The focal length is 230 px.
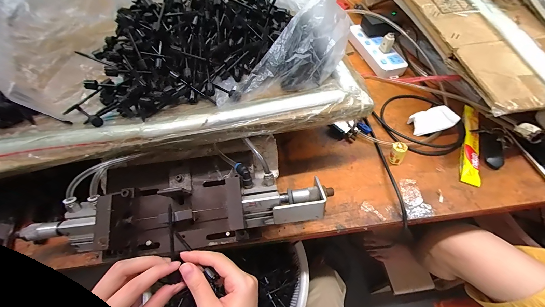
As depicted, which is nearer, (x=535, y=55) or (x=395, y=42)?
(x=535, y=55)

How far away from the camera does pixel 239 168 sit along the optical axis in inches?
13.20

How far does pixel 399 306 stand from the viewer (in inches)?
36.34

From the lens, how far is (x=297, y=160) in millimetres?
465

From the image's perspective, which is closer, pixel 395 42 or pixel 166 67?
pixel 166 67

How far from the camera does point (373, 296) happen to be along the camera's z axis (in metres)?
0.928

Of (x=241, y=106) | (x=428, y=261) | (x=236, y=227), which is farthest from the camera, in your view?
(x=428, y=261)

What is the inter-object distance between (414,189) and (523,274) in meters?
0.255

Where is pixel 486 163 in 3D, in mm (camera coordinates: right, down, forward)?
(417, 19, 452)

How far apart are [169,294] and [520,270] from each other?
59.9 centimetres

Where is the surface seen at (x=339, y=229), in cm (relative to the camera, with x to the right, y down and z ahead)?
(11.4, 12.9, 39.3)

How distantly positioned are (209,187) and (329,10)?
1.074 ft

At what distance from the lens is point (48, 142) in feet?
1.038

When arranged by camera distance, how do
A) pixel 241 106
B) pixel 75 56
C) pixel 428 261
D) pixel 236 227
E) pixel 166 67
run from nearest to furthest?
pixel 236 227, pixel 241 106, pixel 166 67, pixel 75 56, pixel 428 261

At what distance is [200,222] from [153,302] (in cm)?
14.0

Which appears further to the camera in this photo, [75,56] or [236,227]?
[75,56]

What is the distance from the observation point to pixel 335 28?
1.252 ft

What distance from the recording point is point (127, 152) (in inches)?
13.20

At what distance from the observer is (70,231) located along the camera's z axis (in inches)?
12.28

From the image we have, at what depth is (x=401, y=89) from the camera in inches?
22.40

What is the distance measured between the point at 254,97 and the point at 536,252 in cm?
69.0

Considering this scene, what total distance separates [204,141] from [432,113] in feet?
1.508

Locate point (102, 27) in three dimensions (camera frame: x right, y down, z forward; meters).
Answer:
(-0.334, -0.247, 0.455)
